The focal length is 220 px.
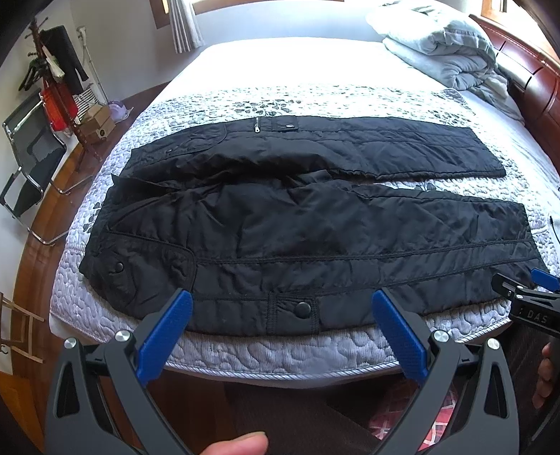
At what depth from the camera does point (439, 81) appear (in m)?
0.622

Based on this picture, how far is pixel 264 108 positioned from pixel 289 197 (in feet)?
0.980

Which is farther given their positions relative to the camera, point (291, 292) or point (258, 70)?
point (258, 70)

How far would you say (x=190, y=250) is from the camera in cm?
24.1

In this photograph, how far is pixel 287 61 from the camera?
764 mm

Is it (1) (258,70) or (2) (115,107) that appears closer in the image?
(1) (258,70)

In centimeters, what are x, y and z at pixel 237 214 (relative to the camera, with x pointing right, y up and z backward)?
(-5.1, 1.6, -25.8)

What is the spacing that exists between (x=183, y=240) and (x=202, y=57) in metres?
1.286

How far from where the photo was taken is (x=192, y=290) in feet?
0.703

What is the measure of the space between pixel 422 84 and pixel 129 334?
104.4 cm

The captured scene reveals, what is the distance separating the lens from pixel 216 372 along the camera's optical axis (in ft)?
0.594

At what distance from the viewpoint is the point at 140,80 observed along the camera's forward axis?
61.65 inches

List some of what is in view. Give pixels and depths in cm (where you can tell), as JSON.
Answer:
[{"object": "chair", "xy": [28, 167]}, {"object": "folded grey duvet", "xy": [441, 46]}, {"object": "snap pocket", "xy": [303, 310], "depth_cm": 19.7}, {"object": "bed", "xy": [281, 353], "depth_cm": 18.5}]

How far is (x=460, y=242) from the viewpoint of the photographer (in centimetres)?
22.5

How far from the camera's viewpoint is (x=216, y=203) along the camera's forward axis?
0.881ft

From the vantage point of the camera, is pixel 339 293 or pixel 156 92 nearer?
pixel 339 293

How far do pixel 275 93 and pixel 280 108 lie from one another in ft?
0.410

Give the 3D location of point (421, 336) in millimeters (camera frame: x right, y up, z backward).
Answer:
(56, -43, -66)
